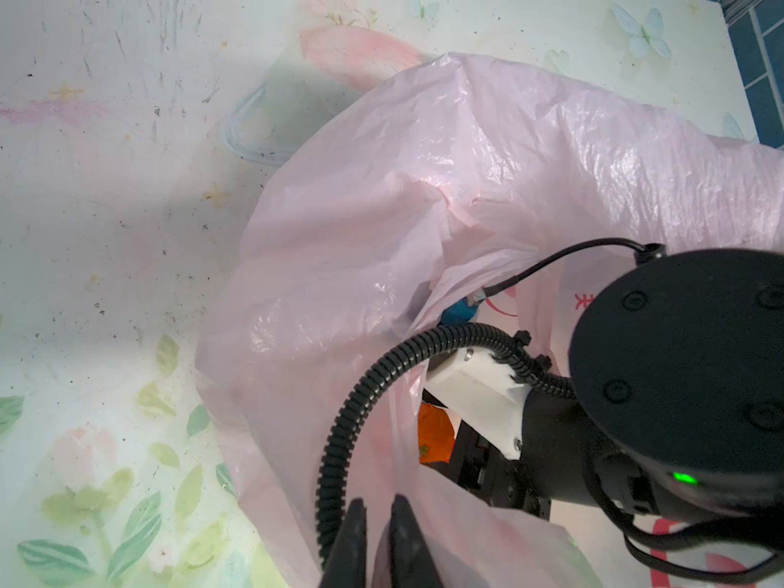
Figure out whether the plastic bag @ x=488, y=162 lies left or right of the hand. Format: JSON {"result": "right"}
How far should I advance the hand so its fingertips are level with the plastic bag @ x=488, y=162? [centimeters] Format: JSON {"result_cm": 16.0}
